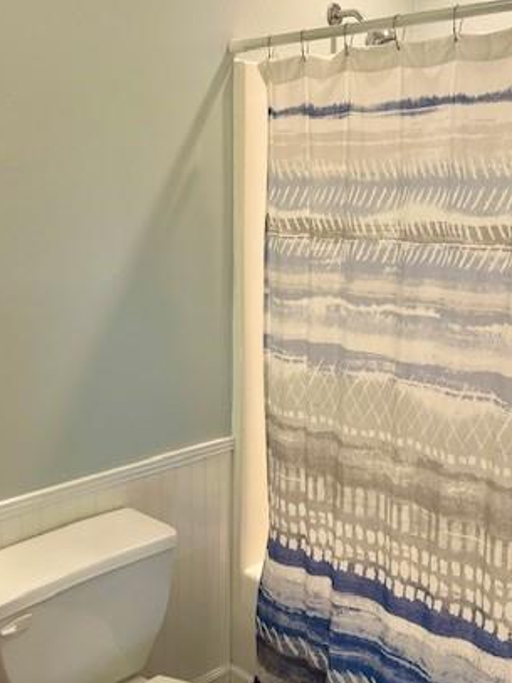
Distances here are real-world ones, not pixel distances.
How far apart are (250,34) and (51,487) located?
125 cm

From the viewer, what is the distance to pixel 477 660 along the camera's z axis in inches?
70.4

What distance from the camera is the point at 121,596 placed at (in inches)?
70.8

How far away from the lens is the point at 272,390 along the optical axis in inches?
83.1

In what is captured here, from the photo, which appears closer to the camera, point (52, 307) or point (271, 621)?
point (52, 307)

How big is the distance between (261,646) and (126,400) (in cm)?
86

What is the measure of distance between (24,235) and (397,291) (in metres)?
0.83

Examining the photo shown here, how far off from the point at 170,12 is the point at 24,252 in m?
0.68

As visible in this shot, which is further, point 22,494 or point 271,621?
point 271,621

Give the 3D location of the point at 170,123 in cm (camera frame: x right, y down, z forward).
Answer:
(-21, -53, 197)

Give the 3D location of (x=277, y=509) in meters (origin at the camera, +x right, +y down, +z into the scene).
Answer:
(0.06, 0.46, 2.15)

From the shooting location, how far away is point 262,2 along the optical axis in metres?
2.11

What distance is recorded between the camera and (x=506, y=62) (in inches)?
62.3

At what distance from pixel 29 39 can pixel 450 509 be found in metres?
1.36

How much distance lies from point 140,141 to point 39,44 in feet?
1.03

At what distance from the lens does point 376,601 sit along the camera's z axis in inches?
77.4

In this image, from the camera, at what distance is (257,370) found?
2241 mm

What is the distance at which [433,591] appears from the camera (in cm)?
185

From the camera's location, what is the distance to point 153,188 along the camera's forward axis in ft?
6.41

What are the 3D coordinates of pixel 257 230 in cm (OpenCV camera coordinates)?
(0, -30, 217)

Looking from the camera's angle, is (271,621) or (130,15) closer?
(130,15)
